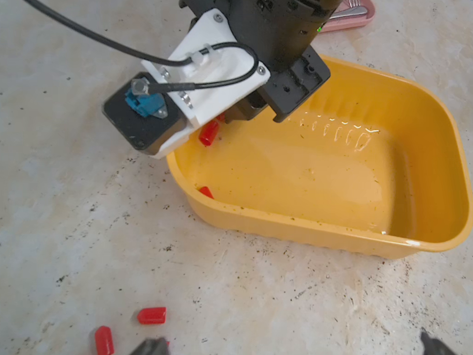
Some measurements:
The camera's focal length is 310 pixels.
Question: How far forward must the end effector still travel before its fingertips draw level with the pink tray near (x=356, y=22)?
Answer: 40.4cm

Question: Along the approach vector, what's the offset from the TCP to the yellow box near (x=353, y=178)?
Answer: 20.7cm

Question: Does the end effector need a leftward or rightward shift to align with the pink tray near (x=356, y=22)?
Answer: Right

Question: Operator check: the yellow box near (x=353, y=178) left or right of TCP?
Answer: Right

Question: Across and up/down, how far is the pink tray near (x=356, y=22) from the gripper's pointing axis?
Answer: Right 10.3cm, up 6.8cm

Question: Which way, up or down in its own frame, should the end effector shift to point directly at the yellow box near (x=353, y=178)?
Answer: Down

